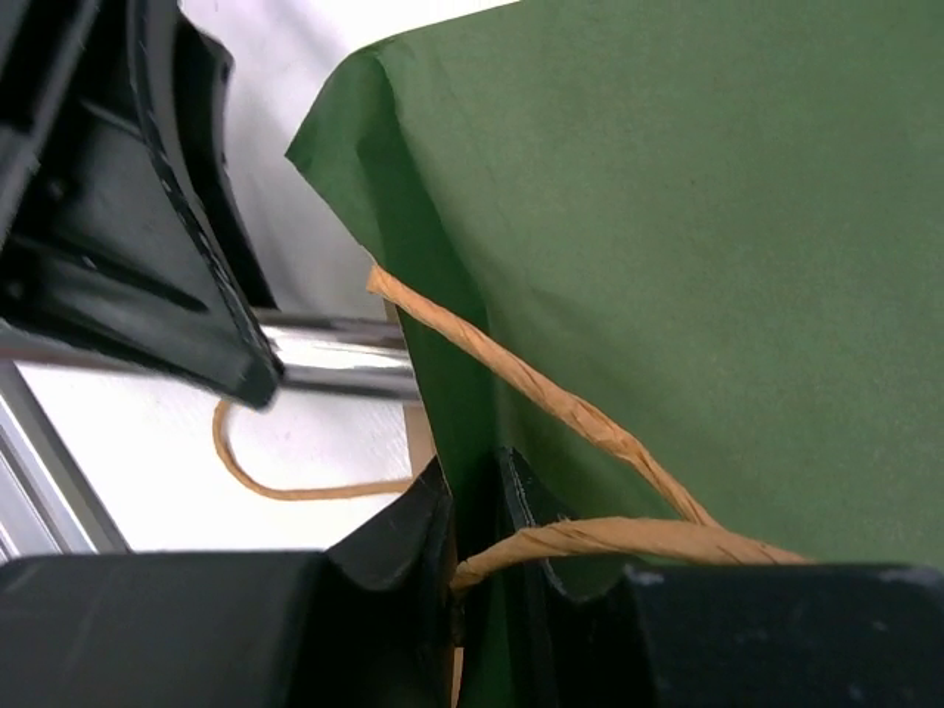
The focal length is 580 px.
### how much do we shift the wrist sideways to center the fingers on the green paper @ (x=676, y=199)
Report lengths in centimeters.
8.2 to the right

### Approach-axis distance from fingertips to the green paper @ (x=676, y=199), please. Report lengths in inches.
5.0

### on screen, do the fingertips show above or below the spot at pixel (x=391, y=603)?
above

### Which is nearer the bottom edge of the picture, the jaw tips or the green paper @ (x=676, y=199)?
the jaw tips

